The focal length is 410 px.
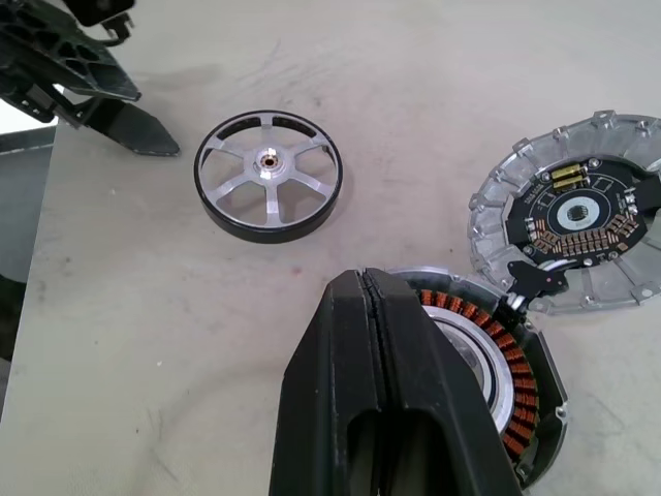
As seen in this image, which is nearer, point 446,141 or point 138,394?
point 138,394

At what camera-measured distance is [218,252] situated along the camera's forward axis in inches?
8.18

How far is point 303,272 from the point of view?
0.205 metres

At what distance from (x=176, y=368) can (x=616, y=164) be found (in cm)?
19.0

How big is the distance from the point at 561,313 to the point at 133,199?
0.680ft

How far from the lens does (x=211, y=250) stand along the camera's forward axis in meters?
0.208

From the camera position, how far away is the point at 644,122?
143mm

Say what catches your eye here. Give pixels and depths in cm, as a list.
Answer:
- lid [579,237]: 14.7 cm
- motor housing [514,389]: 14.0 cm

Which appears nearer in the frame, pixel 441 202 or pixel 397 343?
pixel 397 343

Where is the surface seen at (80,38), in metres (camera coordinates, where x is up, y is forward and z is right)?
(0.095, 0.181, -0.111)

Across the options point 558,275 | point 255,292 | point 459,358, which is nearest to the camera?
point 459,358

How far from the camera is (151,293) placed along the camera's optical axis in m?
0.191

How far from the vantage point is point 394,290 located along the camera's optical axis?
80 mm

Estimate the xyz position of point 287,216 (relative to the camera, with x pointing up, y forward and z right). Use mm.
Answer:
(17, 211, -20)

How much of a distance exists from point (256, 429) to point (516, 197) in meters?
0.140

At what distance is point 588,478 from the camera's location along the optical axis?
13.9cm

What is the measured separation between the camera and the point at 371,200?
0.227 meters

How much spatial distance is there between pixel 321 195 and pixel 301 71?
0.109 m
